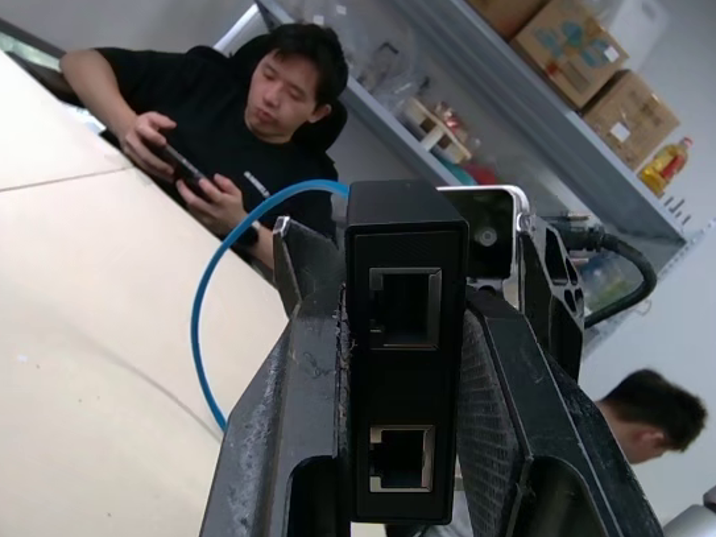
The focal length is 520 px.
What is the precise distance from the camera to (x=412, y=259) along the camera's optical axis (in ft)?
0.279

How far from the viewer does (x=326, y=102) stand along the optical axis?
1.150 meters

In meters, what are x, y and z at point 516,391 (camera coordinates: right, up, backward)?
(0.020, -0.016, -0.067)

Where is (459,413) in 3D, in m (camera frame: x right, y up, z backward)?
(0.017, -0.025, -0.090)

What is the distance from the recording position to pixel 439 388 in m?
0.090

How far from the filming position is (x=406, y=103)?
65.64 inches

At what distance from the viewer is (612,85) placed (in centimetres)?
150.5

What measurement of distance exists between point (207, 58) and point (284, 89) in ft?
0.646

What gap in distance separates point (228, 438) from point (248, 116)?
3.706 feet

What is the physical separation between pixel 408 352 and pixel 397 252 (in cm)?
1.7

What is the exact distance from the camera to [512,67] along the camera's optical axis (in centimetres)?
149.3

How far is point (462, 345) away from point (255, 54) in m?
1.156

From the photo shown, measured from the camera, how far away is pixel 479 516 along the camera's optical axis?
73 mm

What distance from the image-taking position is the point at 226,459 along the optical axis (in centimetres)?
6.1

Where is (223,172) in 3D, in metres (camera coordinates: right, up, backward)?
(-0.276, 0.198, -1.060)

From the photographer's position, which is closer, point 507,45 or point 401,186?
point 401,186

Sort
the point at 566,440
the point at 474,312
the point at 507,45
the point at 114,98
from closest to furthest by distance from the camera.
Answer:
the point at 566,440, the point at 474,312, the point at 114,98, the point at 507,45

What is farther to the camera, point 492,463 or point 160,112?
point 160,112

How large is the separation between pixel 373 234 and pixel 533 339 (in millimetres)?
29

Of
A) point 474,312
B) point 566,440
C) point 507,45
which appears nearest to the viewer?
point 566,440

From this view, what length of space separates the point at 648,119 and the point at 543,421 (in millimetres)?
1730

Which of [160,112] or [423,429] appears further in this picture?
[160,112]

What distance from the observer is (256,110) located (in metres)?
1.100
